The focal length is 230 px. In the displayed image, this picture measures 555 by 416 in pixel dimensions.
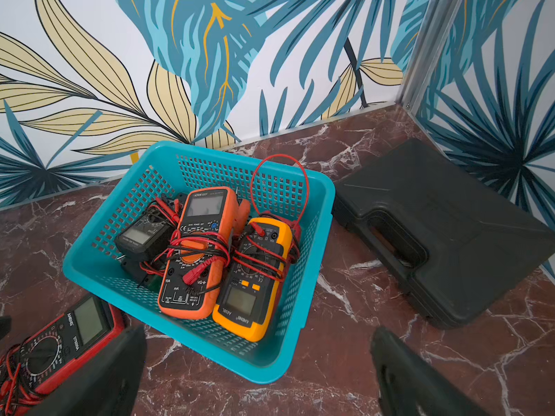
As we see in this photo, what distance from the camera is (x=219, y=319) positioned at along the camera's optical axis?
287 millimetres

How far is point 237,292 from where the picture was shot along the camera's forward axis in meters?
0.296

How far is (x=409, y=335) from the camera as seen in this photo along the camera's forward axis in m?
0.344

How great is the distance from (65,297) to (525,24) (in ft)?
2.778

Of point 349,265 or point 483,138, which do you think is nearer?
point 349,265

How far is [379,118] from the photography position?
567 mm

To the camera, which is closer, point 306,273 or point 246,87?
point 306,273

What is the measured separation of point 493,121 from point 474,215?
200mm

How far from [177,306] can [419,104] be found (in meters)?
0.671

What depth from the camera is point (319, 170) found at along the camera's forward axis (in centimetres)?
50.2

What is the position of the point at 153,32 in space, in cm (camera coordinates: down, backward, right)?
(-28.1, -37.8, -21.4)

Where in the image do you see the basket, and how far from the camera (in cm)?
(179, 330), 26.2 cm

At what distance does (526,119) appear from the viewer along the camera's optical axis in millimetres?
396

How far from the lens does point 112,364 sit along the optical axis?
71 mm

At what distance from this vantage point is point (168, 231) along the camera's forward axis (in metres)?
0.369

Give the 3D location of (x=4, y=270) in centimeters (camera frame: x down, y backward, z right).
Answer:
(12.3, -43.4, -57.4)

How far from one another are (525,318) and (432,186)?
195 millimetres

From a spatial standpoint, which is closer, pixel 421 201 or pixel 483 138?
pixel 421 201
